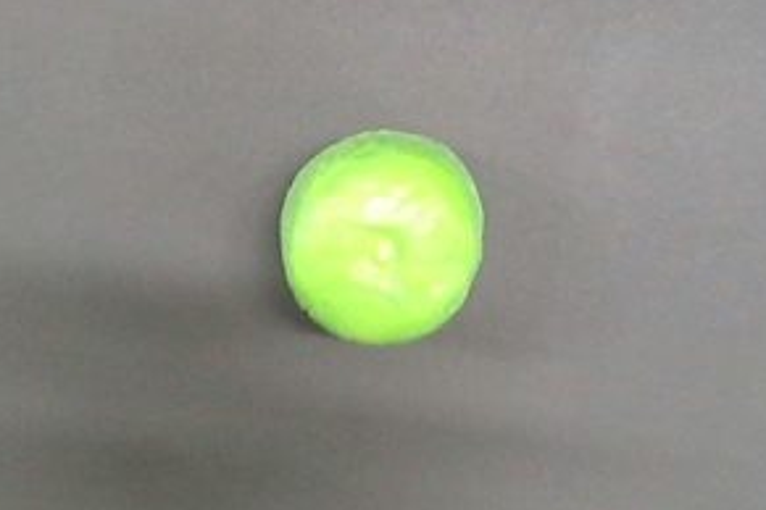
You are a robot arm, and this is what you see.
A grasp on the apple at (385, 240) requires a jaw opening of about 6.7 centimeters.
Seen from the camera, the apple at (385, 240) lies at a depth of 32.4 centimeters.
